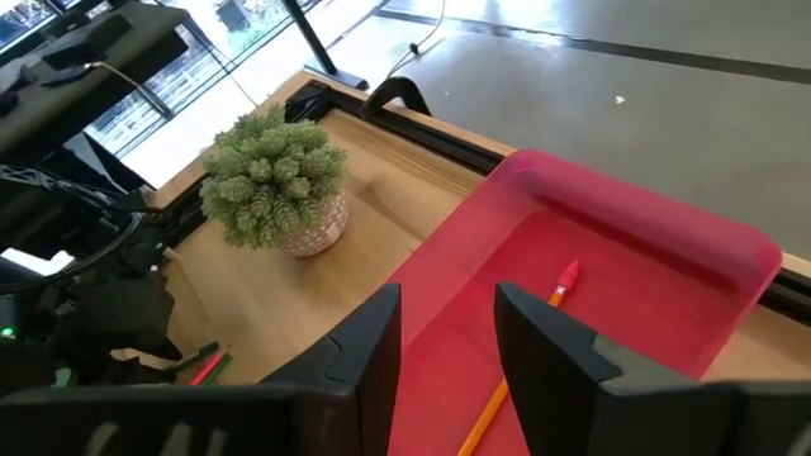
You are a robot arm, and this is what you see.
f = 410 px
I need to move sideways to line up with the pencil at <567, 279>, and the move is 109 millimetres to the right.
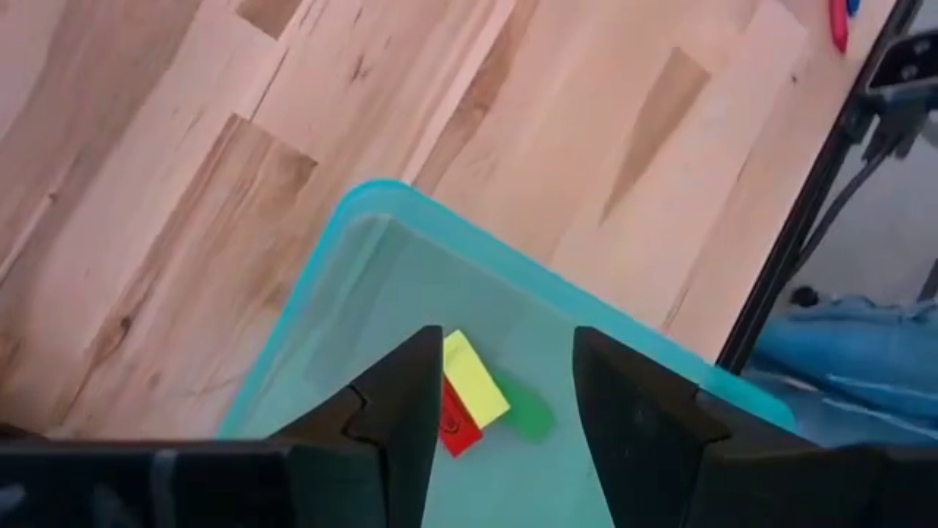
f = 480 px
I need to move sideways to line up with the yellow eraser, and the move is 15 millimetres to the left.
